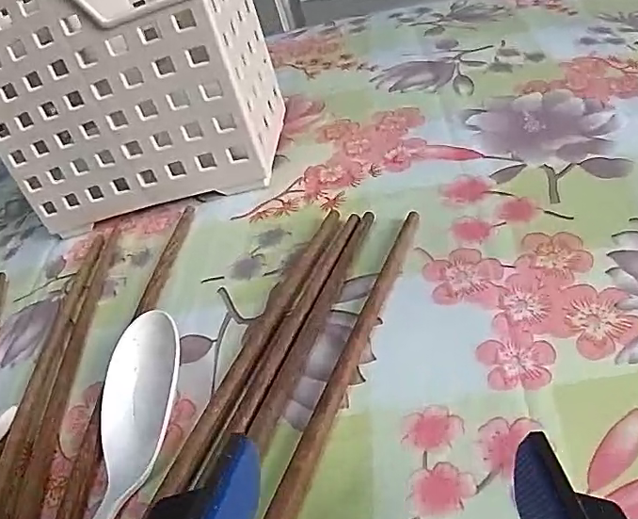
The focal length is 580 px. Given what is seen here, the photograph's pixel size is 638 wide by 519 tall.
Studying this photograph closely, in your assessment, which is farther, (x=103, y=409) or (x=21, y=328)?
(x=21, y=328)

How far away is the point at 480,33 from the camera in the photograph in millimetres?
378

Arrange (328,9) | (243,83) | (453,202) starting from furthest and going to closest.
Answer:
(328,9) → (243,83) → (453,202)

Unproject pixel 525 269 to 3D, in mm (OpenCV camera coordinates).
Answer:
(75, 3, 202)

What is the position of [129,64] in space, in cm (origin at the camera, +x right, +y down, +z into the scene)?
(-8.8, -8.9, 24.5)

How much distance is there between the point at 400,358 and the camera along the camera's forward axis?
7.46 inches

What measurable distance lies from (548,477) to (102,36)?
24.3cm

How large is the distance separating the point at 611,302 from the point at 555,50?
0.720ft

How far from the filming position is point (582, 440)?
14.8cm

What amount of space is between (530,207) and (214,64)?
14.9cm

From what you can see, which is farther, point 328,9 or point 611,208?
point 328,9

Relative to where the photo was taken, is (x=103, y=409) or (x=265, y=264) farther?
(x=265, y=264)

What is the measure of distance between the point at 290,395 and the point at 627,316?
117 mm

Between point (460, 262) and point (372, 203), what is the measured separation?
0.190ft

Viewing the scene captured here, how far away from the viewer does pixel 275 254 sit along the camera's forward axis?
249 mm

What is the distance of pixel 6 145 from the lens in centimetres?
27.4

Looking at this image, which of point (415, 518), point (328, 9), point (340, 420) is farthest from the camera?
point (328, 9)

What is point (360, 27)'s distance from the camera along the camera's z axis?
1.441 feet

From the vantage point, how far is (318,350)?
0.202 meters

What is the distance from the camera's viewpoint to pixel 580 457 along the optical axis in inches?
5.68

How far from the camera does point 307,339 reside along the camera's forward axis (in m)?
0.202

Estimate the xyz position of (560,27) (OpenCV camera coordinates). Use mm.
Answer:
(163, -166, 359)

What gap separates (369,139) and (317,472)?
18.5 cm
